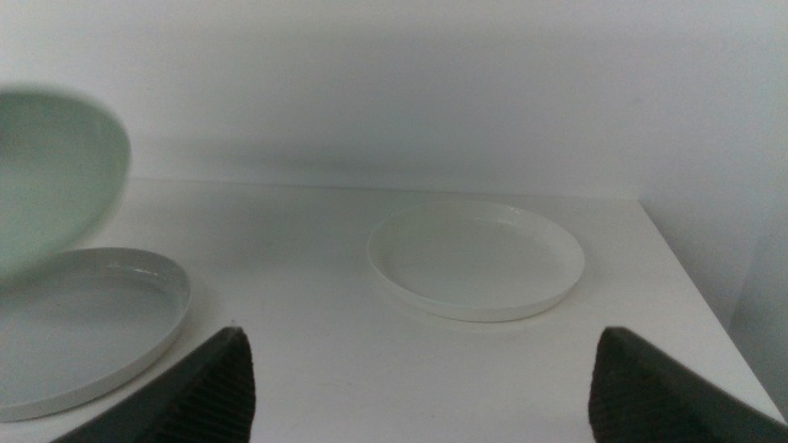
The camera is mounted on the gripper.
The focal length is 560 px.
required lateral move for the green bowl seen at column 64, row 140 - Left
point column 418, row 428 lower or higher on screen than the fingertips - Lower
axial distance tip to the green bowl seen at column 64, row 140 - 299 mm
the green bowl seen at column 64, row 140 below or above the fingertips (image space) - Above
